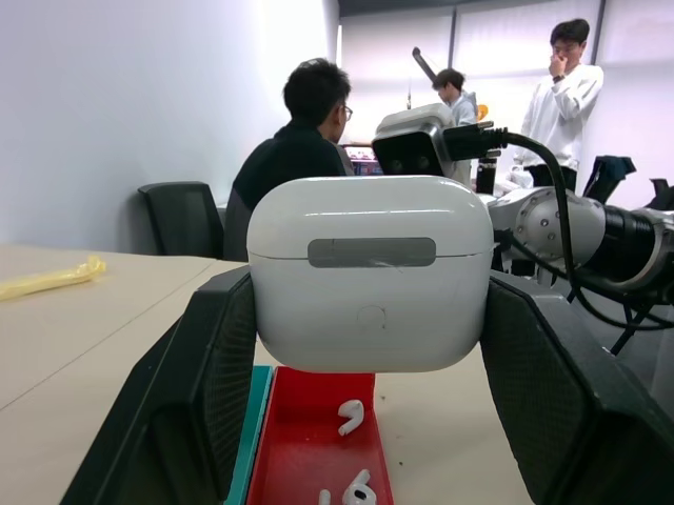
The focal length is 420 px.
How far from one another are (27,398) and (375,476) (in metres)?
0.30

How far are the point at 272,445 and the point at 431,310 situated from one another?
241mm

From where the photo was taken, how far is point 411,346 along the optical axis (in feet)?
0.30

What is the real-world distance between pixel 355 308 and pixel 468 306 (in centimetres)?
2.4

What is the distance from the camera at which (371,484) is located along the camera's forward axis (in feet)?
0.83

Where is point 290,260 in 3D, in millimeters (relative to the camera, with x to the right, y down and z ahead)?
(-10, 1, 88)

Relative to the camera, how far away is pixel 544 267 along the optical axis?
31.2 centimetres

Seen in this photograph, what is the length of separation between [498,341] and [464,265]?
0.059 feet

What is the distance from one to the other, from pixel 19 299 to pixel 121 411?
25.31 inches

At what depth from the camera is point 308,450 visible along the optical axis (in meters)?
0.28

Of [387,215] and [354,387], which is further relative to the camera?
[354,387]

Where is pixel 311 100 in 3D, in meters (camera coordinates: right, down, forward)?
(-0.067, -0.417, 1.125)

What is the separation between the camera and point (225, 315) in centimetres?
7.7

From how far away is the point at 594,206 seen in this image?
0.30 metres

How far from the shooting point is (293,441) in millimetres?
291

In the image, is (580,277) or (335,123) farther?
(335,123)

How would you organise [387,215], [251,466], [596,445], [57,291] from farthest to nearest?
[57,291], [251,466], [387,215], [596,445]

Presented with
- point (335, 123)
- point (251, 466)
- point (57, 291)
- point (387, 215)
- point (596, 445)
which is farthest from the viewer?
point (335, 123)

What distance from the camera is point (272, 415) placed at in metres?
0.30

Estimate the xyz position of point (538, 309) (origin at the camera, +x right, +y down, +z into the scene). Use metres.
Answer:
(0.036, 0.010, 0.073)

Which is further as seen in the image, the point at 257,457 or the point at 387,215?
the point at 257,457

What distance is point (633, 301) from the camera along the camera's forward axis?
1.067 ft

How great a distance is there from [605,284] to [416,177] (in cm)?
30.3
